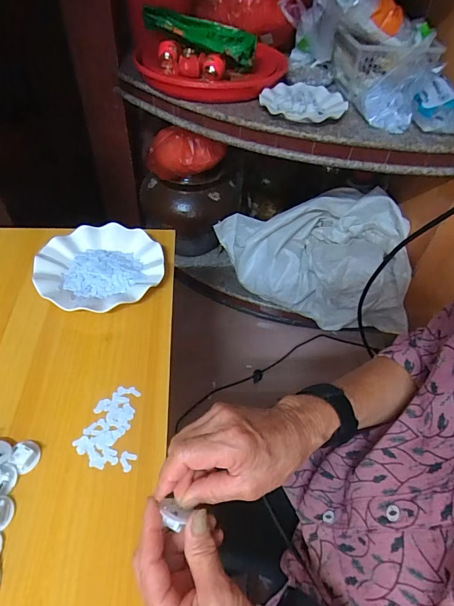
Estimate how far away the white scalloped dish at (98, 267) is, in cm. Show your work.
Opposite edges: (31, 277), (165, 265)
True size ≈ 20.6 cm
Apparent size = √((165 − 31)² + (277 − 265)²) = 135 px
Focal length ≈ 380 px
Distance from the camera = focal length × true size ÷ apparent size = 380 × 20.6 ÷ 135 = 58.0 cm
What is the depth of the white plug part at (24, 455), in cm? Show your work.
Opposite edges: (25, 441), (25, 474)
True size ≈ 3.5 cm
Apparent size = 474 − 441 = 33 px
Distance from the camera = focal length × true size ÷ apparent size = 380 × 3.5 ÷ 33 = 40.3 cm
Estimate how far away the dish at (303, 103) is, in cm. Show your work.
Opposite edges: (258, 95), (347, 110)
True size ≈ 19.8 cm
Apparent size = √((347 − 258)² + (110 − 95)²) = 90 px
Distance from the camera = focal length × true size ÷ apparent size = 380 × 19.8 ÷ 90 = 83.6 cm
